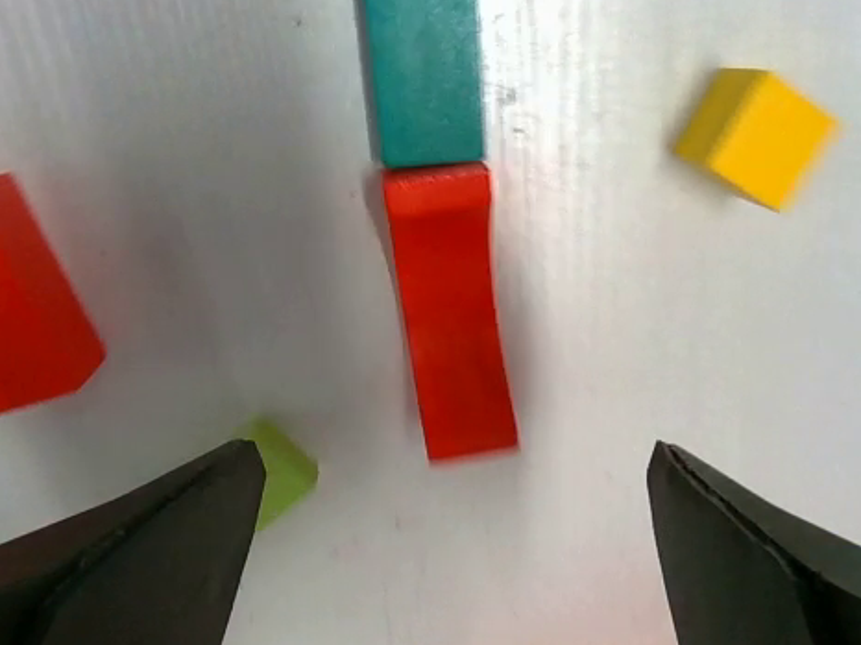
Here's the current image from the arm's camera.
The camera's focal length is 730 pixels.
For the lime-green block at [292, 474] to get to the yellow cube at [756, 135], it must be dragged across the image to the right.
Toward the yellow cube at [756, 135], the lime-green block at [292, 474] must move in the image in this vertical direction: up.
